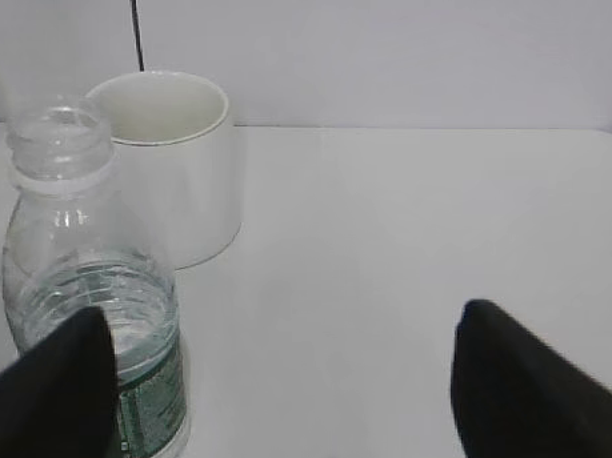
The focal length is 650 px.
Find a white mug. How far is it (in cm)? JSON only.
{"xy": [178, 144], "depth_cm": 32.8}
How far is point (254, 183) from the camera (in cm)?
44.7
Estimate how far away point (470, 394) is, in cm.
11.1
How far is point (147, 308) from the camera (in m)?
0.221
